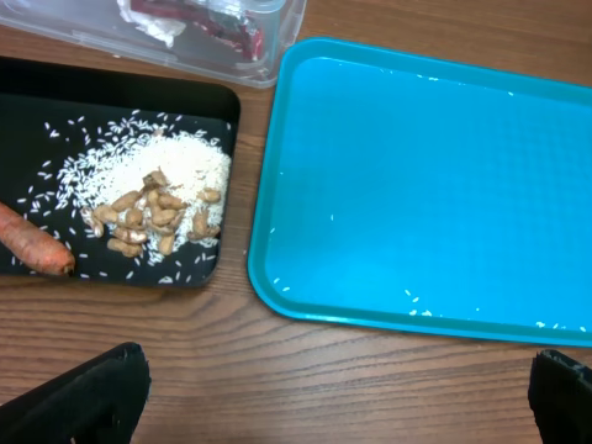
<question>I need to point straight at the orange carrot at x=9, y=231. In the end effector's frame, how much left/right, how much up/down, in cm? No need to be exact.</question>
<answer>left: 25 cm, down: 7 cm</answer>
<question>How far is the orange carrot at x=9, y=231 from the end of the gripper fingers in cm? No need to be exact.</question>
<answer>roughly 33 cm</answer>
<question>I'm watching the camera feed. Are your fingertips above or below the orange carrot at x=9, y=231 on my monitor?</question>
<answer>below</answer>
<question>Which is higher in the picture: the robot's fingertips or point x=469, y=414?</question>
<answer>the robot's fingertips</answer>
